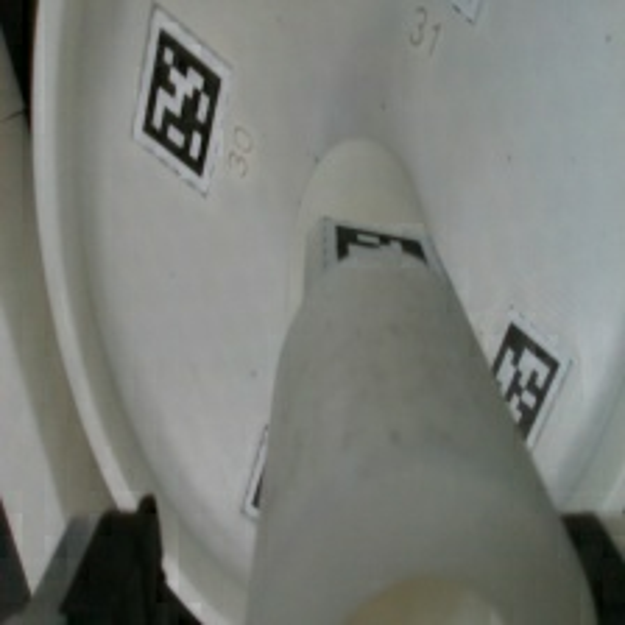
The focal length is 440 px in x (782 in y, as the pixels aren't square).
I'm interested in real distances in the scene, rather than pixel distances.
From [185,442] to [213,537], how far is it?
0.025 metres

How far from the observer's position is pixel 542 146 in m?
0.135

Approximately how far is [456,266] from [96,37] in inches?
4.66

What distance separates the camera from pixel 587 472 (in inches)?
6.08

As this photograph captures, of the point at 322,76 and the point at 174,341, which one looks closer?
the point at 322,76

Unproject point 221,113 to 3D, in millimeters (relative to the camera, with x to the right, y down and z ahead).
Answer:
(-30, -34, 138)

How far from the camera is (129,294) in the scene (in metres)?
0.152

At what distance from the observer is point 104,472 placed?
0.154 meters

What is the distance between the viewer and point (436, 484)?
45 mm

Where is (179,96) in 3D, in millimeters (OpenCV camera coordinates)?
(-43, -37, 138)

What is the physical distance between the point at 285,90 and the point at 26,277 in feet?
0.284

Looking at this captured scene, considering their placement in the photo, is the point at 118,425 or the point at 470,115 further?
the point at 118,425

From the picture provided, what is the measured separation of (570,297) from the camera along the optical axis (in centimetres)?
14.5

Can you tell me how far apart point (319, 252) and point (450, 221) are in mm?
70

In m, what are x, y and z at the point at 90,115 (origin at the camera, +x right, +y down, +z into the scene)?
(-0.070, -0.033, 0.137)

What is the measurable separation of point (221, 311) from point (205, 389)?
0.019 meters

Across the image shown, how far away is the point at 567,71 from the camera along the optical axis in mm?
130

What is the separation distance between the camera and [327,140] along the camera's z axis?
13.8 centimetres

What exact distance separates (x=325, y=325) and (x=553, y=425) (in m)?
0.121

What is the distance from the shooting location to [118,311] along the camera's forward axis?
0.153 meters

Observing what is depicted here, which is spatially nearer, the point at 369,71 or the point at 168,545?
the point at 369,71
